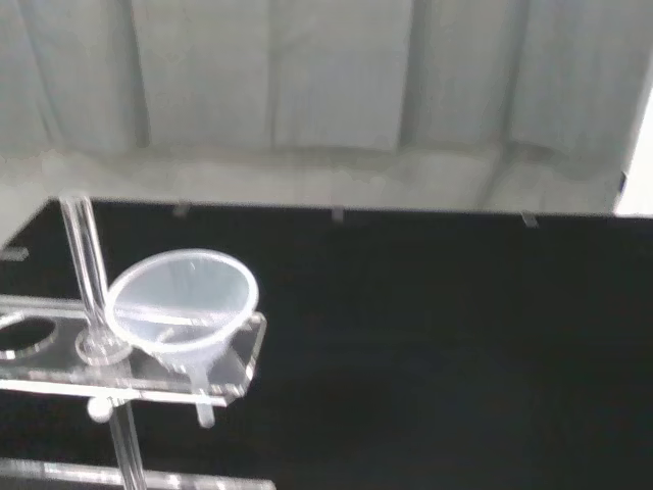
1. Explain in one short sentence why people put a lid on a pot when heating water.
A lid traps heat so the water boils sooner.
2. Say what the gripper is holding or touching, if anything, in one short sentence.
No gripper is visible in the photo, and nothing can be seen being held.
3. Say the depth of pixel <141, 190>.
125.1 cm.
4. The funnel at pixel <184, 299> and pixel <603, 378>: which one is nearer to the camera?
The funnel at pixel <184, 299>.
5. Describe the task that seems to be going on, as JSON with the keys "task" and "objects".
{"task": "placing a funnel in a clear stand or removing it", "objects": ["funnel", "clear stand"]}
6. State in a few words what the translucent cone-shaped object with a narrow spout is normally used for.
Pouring liquids into narrow openings
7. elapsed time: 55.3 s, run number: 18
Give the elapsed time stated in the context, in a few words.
55.3 s
